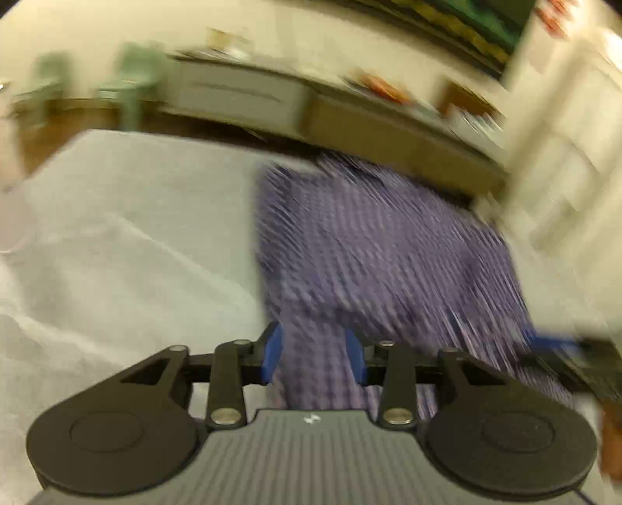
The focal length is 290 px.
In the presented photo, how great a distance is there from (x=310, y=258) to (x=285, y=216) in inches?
2.24

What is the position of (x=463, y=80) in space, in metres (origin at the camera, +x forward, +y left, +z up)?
(1.206, -0.820, 1.002)

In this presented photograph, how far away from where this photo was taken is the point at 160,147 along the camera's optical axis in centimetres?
33.2

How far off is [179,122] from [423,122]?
123.3 cm

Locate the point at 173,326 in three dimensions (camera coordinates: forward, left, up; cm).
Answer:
(18.4, 10.1, -4.6)

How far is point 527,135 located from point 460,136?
2.404 ft

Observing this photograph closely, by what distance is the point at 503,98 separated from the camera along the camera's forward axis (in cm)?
122.8

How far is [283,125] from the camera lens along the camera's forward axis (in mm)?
1200

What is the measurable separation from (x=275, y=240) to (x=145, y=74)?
5.245 ft

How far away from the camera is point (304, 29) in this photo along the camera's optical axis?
3.609 ft

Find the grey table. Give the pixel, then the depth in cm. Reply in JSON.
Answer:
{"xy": [128, 233], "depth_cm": 22.4}

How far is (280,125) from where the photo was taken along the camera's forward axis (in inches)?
47.30

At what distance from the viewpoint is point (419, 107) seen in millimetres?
1170

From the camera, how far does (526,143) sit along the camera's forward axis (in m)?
1.398

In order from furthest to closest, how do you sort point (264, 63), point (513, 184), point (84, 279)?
point (513, 184) > point (264, 63) > point (84, 279)

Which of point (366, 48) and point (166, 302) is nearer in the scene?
point (166, 302)

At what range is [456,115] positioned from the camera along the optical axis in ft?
3.808

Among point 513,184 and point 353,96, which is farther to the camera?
point 513,184
